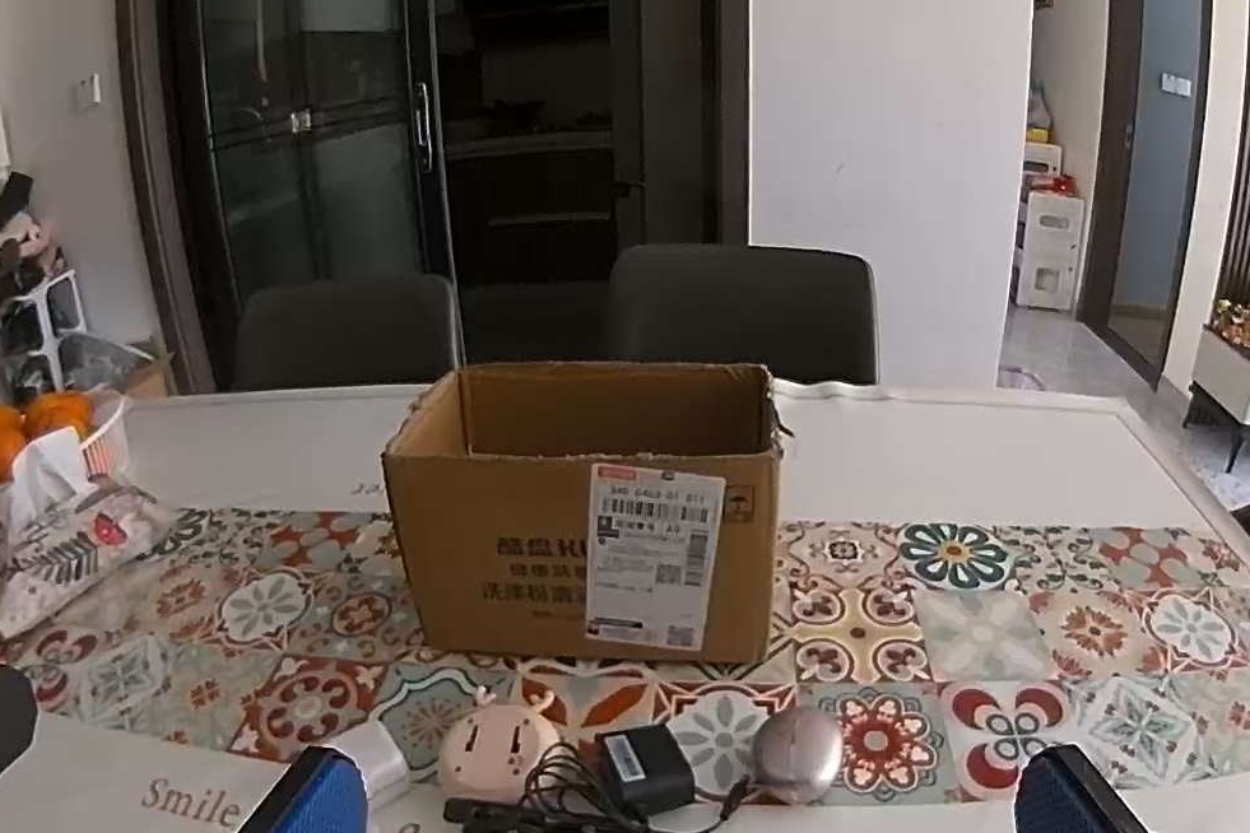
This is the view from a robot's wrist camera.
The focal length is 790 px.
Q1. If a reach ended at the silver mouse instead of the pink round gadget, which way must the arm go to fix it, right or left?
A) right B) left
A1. B

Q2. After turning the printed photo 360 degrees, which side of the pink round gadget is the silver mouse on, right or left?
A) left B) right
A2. B

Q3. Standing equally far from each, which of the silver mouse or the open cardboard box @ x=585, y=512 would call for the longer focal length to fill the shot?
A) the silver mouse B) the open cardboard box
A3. A

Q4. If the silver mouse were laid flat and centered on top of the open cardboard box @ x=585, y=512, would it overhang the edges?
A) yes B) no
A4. B

